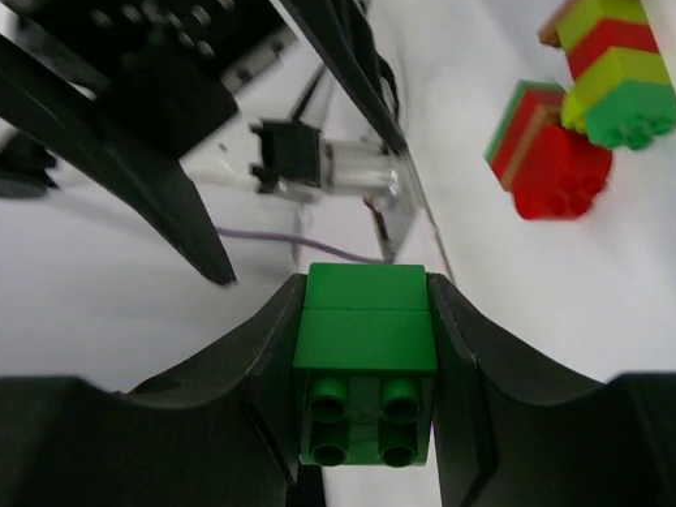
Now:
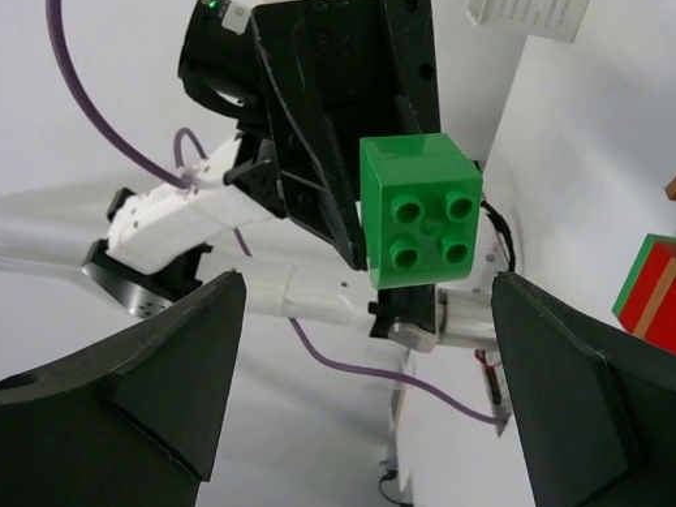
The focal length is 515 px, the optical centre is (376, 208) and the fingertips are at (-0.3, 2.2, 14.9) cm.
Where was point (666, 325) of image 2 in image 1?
[530, 170]
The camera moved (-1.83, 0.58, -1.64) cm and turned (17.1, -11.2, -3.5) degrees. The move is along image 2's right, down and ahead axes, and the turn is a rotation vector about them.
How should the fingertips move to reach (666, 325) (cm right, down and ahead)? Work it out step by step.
Match in image 1: (530, 170)
Lens distortion: small, but the point shifts too little to triangulate reliably
Estimated depth ≈ 30.0 cm
Right of the camera ≈ 17.1 cm
Down from the camera ≈ 6.9 cm
Offset = (right, down, depth) − fingertips = (17.1, 6.9, 30.0) − (-0.3, 2.2, 14.9) = (17.4, 4.7, 15.1) cm
Between the fingers? no
